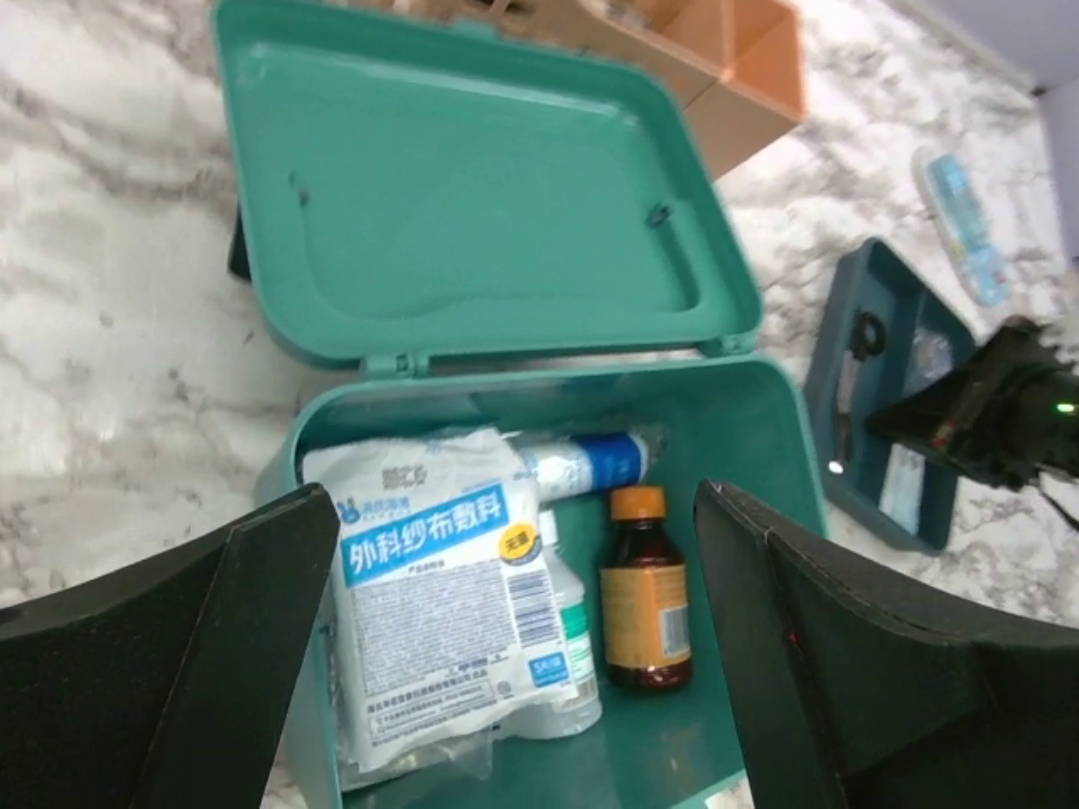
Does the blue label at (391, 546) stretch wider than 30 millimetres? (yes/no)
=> no
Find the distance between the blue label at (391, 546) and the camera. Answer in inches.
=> 9.4 inches
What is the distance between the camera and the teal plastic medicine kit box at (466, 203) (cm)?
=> 27.4 centimetres
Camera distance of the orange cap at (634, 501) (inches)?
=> 13.6 inches
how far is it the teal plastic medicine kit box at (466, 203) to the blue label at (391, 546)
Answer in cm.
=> 14.2 centimetres
